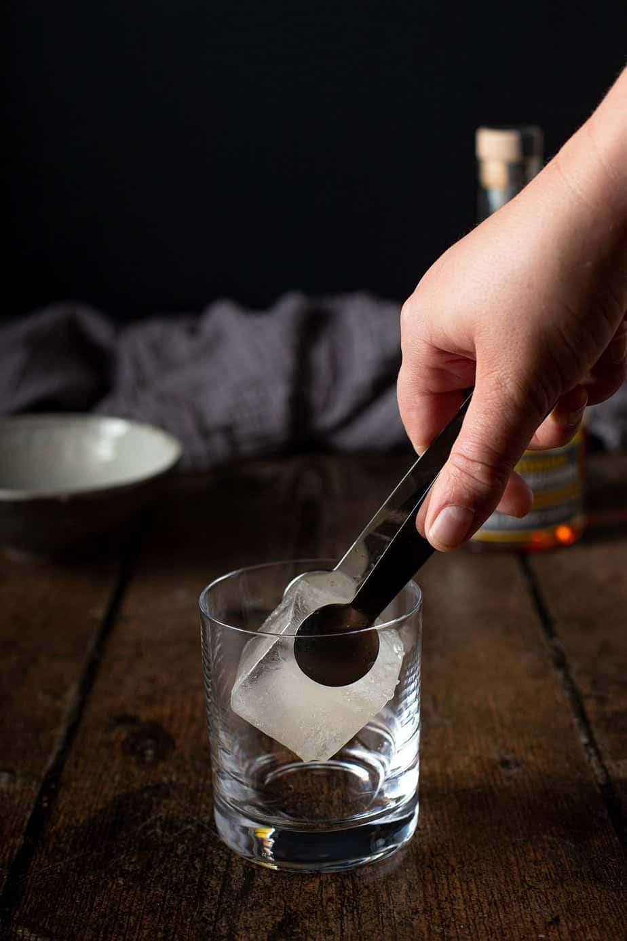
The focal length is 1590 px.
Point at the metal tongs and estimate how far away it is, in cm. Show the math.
Position in the image: (373, 575)
Edges: (317, 682), (469, 394)
Apparent size = √((469 - 317)² + (682 - 394)²) = 326 px
Real size ≈ 11.9 cm
Distance from the camera = focal length × real size / apparent size = 1590 × 11.9 / 326 = 58.0 cm
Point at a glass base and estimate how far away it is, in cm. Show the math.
Position in the image: (316, 840)
Edges: (224, 842), (410, 838)
Apparent size = √((410 - 224)² + (842 - 838)²) = 186 px
Real size ≈ 6.7 cm
Distance from the camera = focal length × real size / apparent size = 1590 × 6.7 / 186 = 57.3 cm
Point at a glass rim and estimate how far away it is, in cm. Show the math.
Position in the image: (294, 562)
Edges: (200, 594), (420, 605)
Apparent size = √((420 - 200)² + (605 - 594)²) = 220 px
Real size ≈ 8.2 cm
Distance from the camera = focal length × real size / apparent size = 1590 × 8.2 / 220 = 59.3 cm
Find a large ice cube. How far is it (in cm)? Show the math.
Position in the image: (300, 694)
Edges: (302, 760), (321, 573)
Apparent size = √((321 - 302)² + (760 - 573)²) = 188 px
Real size ≈ 6.7 cm
Distance from the camera = focal length × real size / apparent size = 1590 × 6.7 / 188 = 56.7 cm
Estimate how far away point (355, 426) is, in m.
1.15
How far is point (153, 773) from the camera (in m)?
0.65
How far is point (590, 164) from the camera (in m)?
0.51
